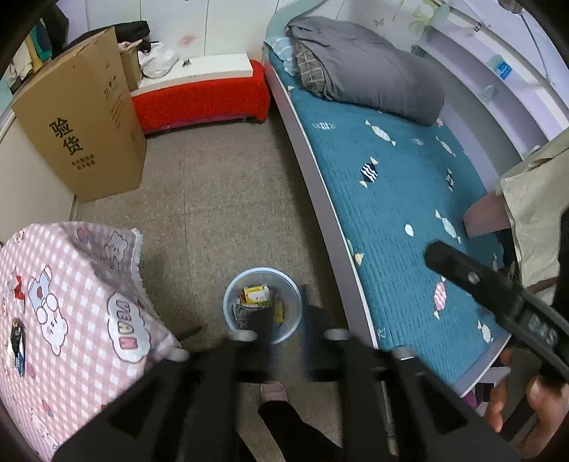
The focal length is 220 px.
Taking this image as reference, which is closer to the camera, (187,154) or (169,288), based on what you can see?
(169,288)

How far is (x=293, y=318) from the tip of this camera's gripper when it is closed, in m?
0.602

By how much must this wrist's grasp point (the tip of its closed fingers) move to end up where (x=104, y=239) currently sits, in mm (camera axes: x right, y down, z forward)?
(-381, -32, 207)

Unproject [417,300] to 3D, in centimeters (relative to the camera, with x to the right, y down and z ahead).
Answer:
(39.7, 19.1, 56.1)

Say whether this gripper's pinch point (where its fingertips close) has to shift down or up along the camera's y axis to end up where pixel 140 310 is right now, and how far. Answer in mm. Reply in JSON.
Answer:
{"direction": "down", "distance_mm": 62}

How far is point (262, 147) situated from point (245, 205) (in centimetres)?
41.5

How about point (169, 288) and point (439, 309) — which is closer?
point (439, 309)

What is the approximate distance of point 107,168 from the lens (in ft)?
2.475

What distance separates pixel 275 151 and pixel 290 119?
35.9 cm

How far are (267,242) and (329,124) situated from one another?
0.582 metres

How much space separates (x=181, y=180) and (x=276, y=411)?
1142 mm

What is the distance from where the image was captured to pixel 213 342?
793mm

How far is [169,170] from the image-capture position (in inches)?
40.93

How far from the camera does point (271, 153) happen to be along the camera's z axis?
1.203 metres

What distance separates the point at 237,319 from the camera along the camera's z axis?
0.740 m

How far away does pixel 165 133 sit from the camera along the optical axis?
3.685 ft

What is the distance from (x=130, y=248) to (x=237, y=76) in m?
1.024

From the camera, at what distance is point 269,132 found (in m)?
1.264

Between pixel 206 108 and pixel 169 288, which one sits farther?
pixel 206 108

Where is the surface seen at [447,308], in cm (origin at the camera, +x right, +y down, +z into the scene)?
(55.0, 24.2, 56.9)

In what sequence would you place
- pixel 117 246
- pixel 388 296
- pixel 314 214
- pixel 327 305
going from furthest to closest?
pixel 314 214 > pixel 327 305 > pixel 388 296 > pixel 117 246

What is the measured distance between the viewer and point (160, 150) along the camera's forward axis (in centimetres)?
107.7

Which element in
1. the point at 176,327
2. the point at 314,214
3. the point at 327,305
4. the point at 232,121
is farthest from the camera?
the point at 232,121

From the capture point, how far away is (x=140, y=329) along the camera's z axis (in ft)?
0.673

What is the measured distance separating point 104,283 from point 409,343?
70.3cm

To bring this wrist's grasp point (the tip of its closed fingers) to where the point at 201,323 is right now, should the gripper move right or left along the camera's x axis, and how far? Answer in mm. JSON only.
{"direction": "left", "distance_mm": 355}

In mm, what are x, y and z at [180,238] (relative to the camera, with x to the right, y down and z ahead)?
(-490, 5, 924)
